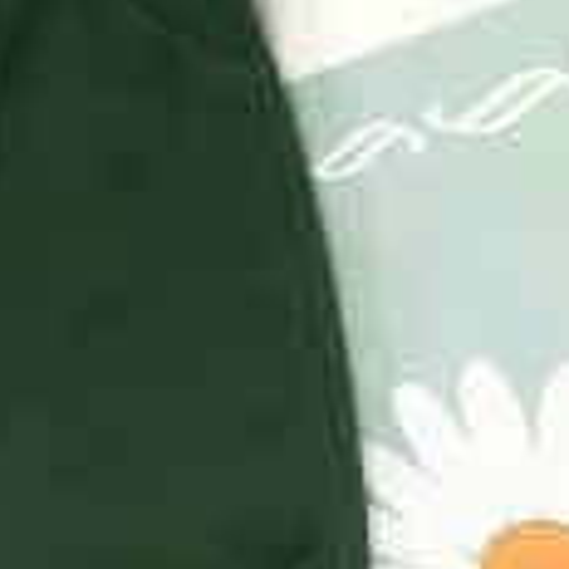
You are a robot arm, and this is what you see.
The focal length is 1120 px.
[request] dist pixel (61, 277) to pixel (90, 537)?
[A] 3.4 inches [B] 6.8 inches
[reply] A
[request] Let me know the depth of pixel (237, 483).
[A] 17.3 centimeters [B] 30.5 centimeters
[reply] B
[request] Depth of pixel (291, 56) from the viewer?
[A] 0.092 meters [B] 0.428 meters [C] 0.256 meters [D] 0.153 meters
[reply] C
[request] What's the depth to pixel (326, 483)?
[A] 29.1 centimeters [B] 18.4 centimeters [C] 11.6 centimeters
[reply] A
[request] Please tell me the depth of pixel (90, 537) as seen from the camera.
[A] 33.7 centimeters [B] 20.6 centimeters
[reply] A
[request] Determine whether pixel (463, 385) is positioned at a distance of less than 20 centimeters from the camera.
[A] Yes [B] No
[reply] B
